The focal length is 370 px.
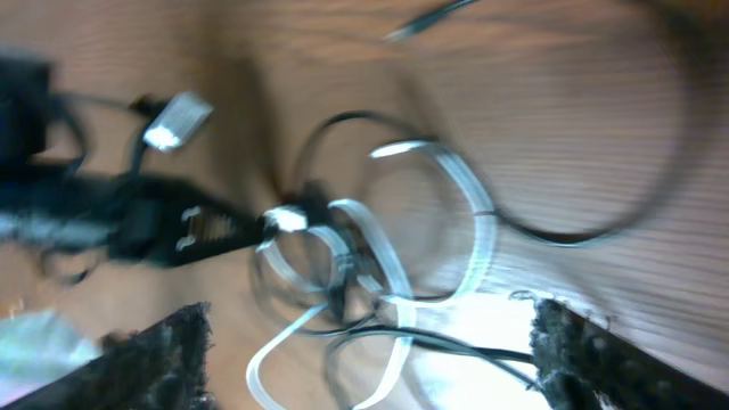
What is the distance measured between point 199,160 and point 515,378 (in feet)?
1.122

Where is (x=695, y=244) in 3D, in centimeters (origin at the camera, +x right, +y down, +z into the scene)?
(14.9, 1.8, 16.4)

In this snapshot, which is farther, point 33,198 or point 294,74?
point 294,74

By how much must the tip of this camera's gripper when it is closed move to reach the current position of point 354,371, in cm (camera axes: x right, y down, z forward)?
(-0.5, 9.8, 19.6)

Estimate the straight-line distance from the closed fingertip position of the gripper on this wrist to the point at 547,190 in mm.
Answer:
148

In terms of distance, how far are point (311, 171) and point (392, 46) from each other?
0.365 feet

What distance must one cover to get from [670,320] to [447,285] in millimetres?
111

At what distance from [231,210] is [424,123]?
15.8cm

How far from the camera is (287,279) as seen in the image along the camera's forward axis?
0.325m

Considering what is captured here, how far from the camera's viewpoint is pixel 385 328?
0.269 metres

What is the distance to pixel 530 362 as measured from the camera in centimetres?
8.8

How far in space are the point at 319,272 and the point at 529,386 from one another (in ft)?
0.545

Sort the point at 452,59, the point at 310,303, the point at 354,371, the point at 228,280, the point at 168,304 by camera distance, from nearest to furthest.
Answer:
the point at 452,59
the point at 354,371
the point at 310,303
the point at 228,280
the point at 168,304

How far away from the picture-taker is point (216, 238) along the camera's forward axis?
279 millimetres

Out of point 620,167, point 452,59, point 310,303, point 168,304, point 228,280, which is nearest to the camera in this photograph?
point 620,167

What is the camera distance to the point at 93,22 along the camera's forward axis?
492 millimetres

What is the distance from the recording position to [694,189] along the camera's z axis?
162 mm

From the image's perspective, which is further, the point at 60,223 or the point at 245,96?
the point at 245,96

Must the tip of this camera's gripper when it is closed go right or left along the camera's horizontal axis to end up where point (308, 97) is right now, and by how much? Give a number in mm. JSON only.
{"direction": "left", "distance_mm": 41}

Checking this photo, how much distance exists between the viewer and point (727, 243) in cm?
15.8

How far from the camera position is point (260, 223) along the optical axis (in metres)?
0.302

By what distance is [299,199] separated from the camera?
12.00 inches

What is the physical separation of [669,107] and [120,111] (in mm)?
554

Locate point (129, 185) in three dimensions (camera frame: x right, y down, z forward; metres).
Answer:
(-0.152, -0.012, 0.240)

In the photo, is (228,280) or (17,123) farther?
(228,280)

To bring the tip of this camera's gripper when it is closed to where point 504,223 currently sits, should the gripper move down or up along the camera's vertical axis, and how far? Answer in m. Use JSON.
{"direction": "up", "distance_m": 0.023}

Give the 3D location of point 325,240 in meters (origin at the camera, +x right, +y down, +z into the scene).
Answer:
(-0.028, 0.030, 0.294)
